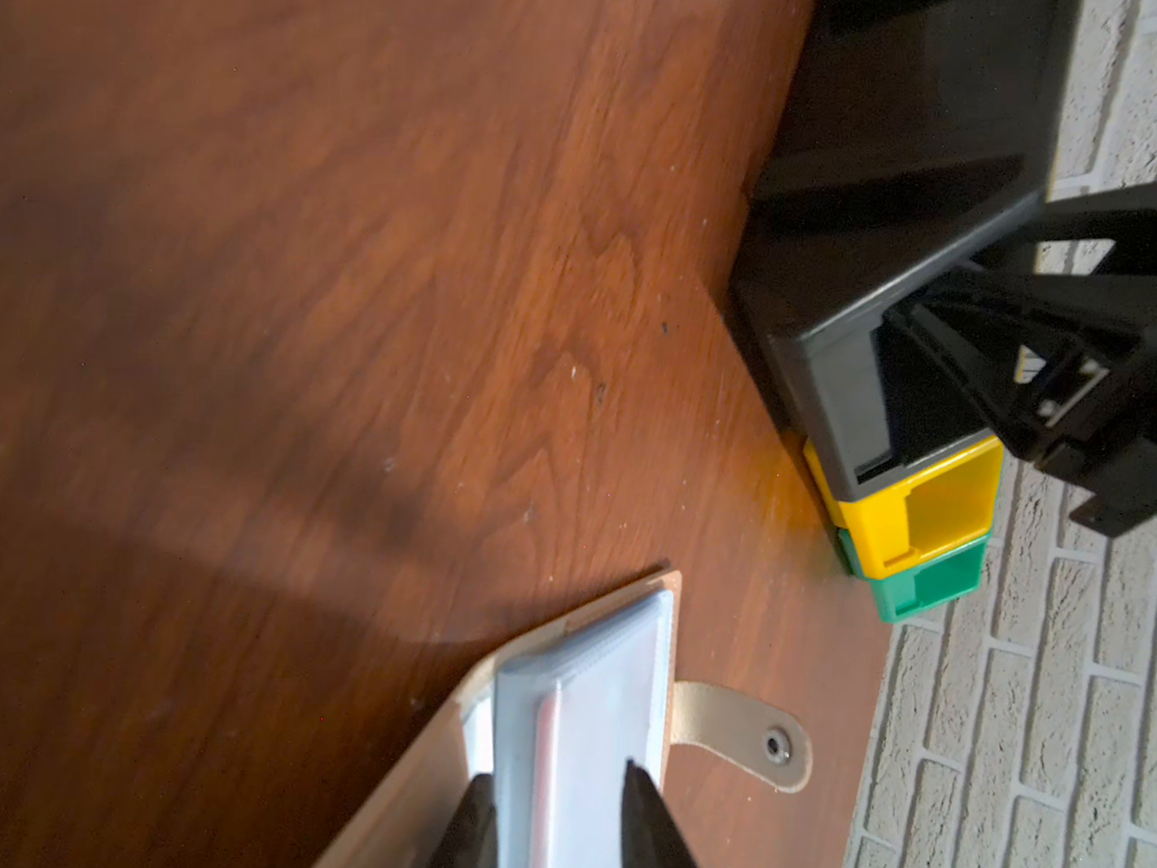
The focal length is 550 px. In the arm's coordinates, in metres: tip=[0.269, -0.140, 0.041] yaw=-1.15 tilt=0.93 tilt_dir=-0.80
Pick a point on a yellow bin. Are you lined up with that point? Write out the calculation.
Yellow bin: pixel (943, 522)
Going straight down, the gripper lands at: (476, 731)
Error right in the picture ≈ 0.312 m
Error up in the picture ≈ -0.018 m (measured in the arm's xy plane; from this camera angle, the point appears above the landing spot)
Picture right, in the arm's axes = (cos(yaw), sin(yaw)) = (cos(-1.15), sin(-1.15)) = (0.408, -0.913)
Picture up, in the arm's axes = (-sin(yaw), cos(yaw)) = (0.913, 0.408)
Move = error right * picture right + error up * picture up = 0.312 * (0.408, -0.913) + (-0.018) * (0.913, 0.408) = (0.111, -0.292) m
New position = tip + move = (0.269, -0.140) + (0.111, -0.292) = (0.380, -0.432) m
Distance to move = sqrt(0.111^2 + (-0.292)^2) = 0.312 m
Lined up (within 0.02 m)? 0.312 >= 0.02, so no
